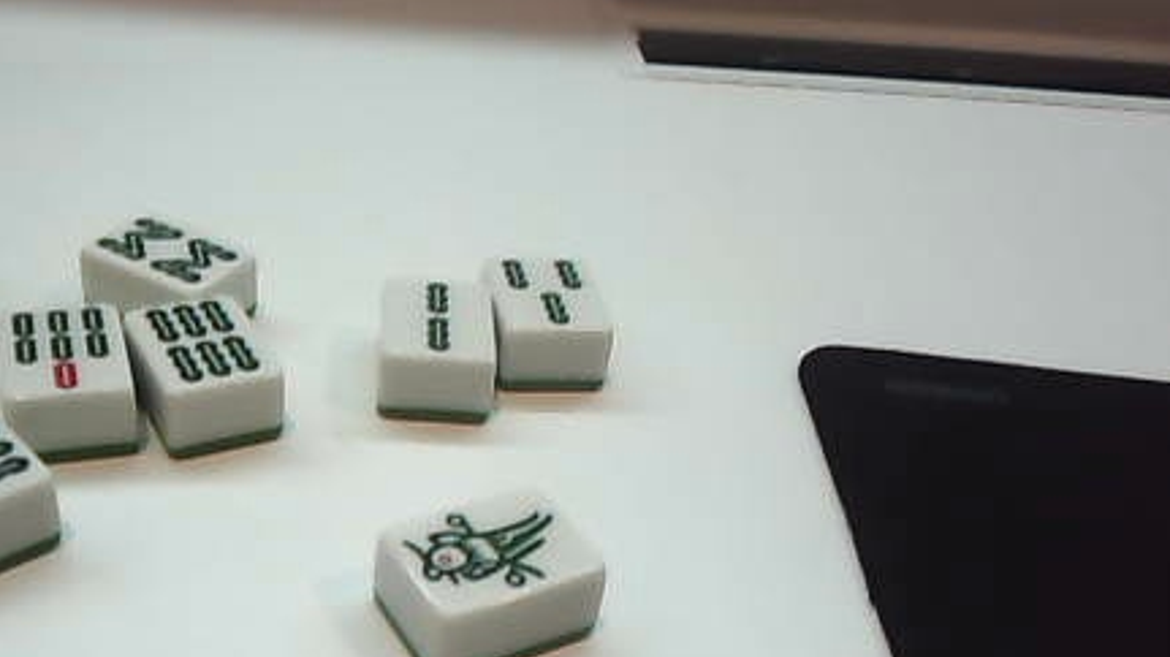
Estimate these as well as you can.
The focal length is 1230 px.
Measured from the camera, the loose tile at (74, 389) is 31 centimetres away.
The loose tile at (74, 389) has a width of 3 centimetres.
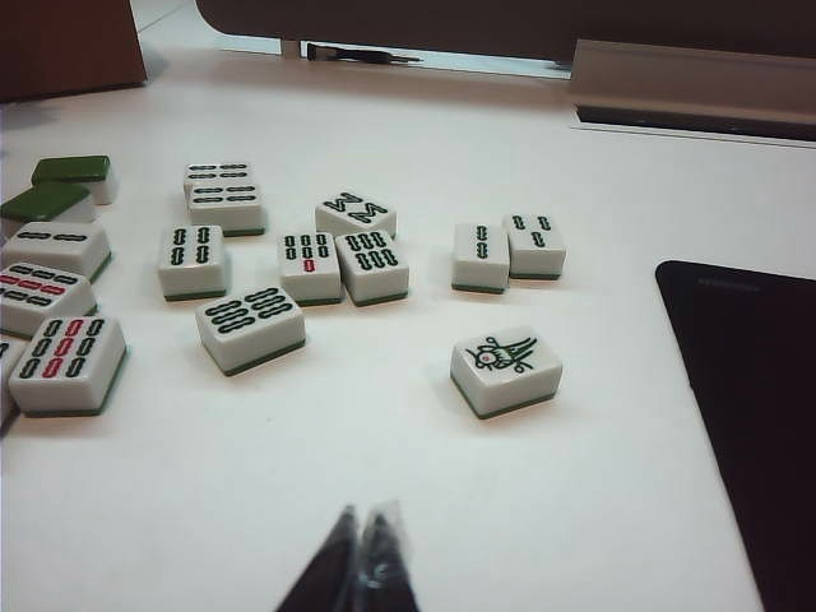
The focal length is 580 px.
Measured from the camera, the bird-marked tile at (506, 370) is 26 centimetres away.
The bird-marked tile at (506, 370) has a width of 5 centimetres.
